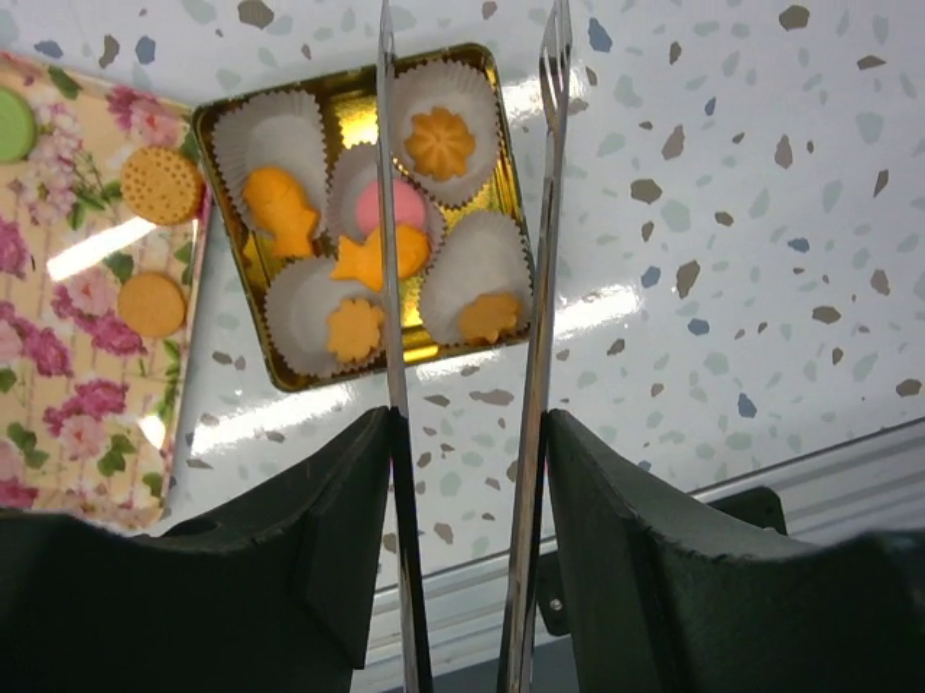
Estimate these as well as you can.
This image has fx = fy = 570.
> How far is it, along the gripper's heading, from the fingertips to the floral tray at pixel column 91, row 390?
14.8 cm
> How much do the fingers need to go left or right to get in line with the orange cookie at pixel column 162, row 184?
19.1 cm left
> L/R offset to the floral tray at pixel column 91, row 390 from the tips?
26.3 cm left
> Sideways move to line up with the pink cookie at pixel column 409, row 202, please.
3.9 cm left
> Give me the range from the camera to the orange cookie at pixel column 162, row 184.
34.8 cm
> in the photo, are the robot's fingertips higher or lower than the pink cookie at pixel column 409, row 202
lower
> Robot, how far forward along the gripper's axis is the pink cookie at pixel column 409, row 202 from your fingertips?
21.7 cm
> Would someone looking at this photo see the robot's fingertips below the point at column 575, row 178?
yes
